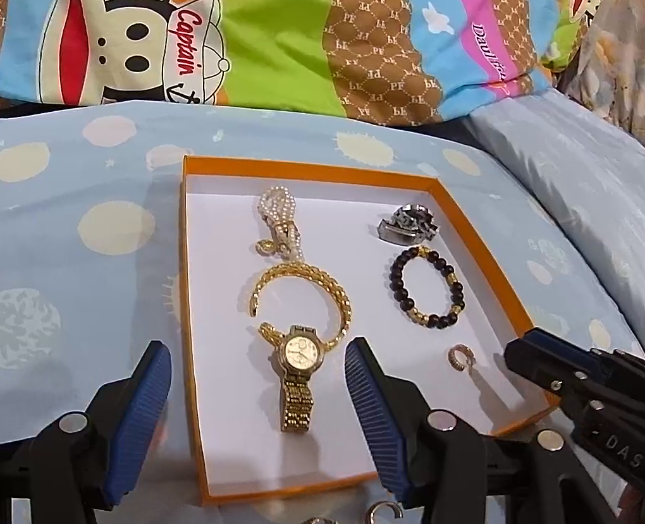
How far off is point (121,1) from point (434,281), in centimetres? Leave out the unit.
39.1
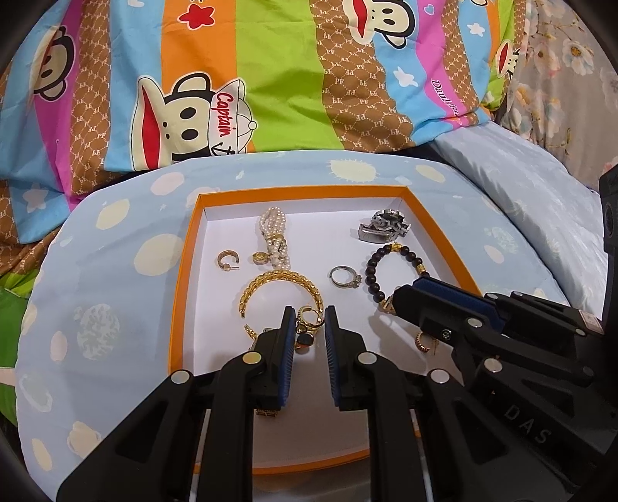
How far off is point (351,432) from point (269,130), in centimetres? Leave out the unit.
40.4
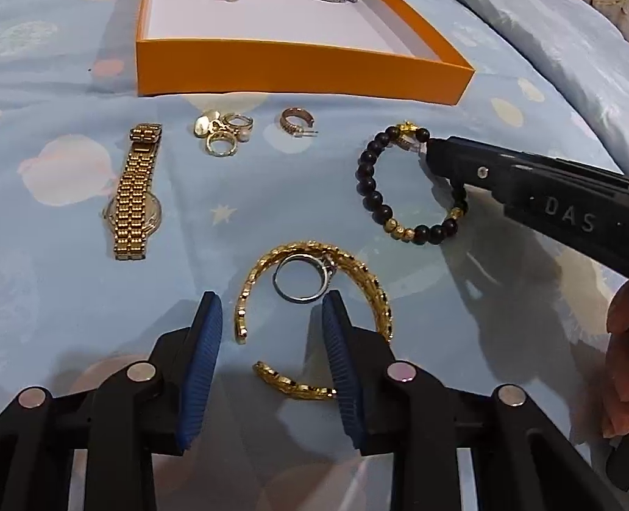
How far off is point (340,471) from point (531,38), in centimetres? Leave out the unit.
48.0
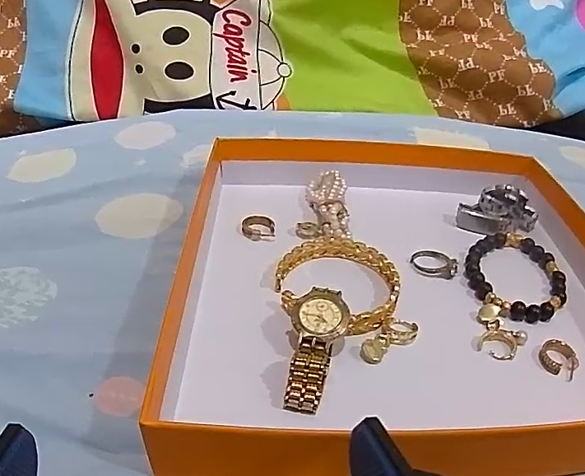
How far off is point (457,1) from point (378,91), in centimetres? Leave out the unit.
14.7
